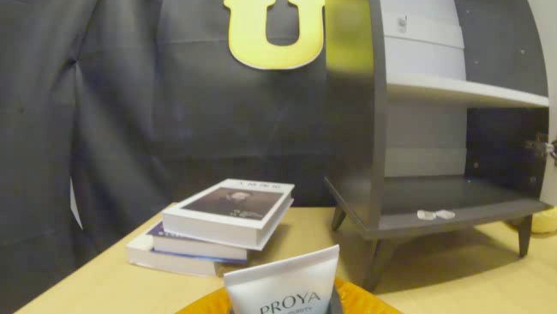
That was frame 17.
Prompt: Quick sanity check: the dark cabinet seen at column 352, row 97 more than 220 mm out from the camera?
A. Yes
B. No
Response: A

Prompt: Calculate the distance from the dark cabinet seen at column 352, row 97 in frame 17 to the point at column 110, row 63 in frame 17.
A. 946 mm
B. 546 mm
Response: A

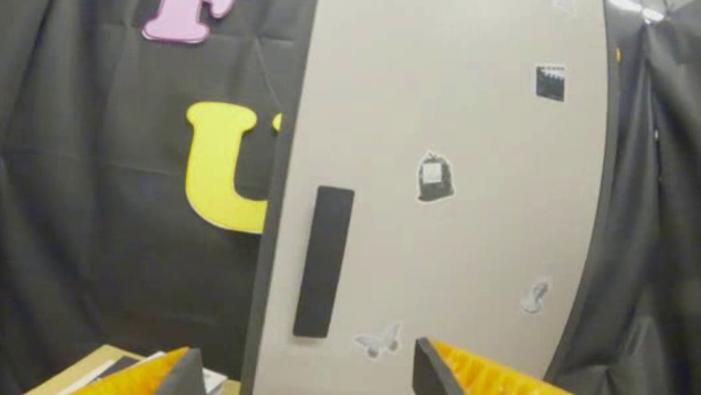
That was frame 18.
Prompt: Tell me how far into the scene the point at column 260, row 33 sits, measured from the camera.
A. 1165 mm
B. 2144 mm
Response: A

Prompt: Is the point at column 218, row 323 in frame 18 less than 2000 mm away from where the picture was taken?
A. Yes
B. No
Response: A

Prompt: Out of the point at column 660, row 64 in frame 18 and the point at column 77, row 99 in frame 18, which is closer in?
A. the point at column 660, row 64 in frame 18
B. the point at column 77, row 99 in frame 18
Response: A

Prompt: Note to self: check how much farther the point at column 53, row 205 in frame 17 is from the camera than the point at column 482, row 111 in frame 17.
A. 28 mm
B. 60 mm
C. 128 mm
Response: C

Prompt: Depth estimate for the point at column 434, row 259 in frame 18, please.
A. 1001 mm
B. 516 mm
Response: B

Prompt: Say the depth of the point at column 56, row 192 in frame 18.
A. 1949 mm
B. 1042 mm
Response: B

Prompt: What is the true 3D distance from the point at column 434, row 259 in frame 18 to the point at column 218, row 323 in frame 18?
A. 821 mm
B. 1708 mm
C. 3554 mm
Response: A

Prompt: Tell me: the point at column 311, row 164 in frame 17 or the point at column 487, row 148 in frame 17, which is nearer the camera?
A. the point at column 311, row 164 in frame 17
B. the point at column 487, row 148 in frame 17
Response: B

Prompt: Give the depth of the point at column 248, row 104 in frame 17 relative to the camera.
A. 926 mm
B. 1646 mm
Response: A

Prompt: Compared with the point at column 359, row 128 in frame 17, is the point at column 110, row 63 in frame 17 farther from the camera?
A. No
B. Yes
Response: B

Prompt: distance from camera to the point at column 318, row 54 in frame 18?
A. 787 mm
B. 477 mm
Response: B

